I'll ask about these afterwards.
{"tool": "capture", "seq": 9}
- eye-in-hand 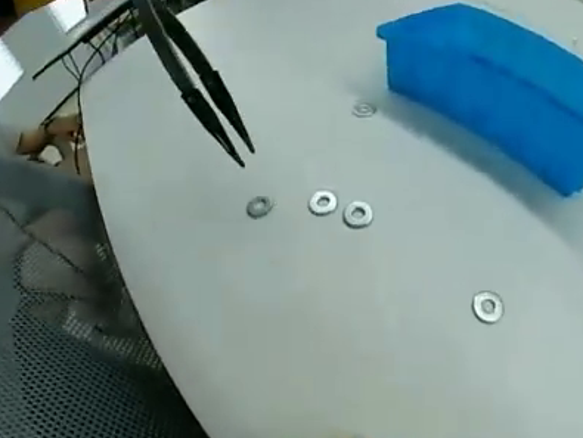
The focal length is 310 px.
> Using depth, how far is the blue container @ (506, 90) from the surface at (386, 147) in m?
0.083 metres.
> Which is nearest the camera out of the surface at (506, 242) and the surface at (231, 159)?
The surface at (506, 242).
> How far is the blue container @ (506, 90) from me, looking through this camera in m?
0.134 metres.
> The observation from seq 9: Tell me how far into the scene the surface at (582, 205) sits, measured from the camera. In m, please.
0.134 metres.
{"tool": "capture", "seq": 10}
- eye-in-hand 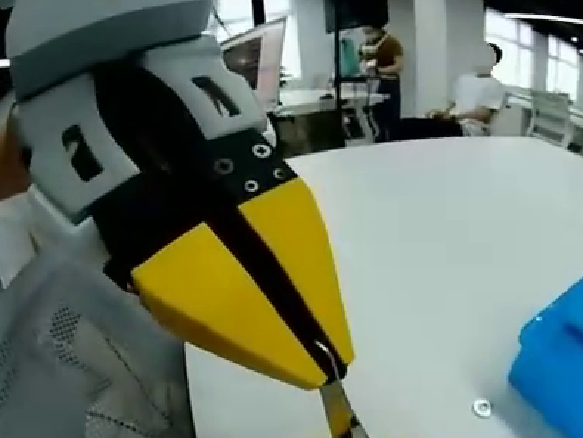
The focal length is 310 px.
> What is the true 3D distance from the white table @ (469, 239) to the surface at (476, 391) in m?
0.216 metres.
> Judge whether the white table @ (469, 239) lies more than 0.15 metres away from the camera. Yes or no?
Yes.
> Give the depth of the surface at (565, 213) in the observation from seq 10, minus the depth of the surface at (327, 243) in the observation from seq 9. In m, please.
0.211 metres.
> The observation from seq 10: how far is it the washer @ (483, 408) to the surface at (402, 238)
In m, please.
0.229 metres.
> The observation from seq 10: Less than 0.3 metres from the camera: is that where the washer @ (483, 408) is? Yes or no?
Yes.
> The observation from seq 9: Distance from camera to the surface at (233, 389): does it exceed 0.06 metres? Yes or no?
Yes.
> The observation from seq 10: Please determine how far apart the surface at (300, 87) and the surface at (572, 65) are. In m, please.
4.922 metres.
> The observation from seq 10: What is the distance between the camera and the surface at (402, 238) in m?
0.357 metres.
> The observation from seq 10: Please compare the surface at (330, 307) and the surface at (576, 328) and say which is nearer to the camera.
The surface at (330, 307).
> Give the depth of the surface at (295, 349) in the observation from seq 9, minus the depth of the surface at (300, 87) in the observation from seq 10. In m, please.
-3.956 metres.
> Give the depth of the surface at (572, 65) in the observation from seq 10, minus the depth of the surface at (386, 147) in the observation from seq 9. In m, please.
3.301 metres.
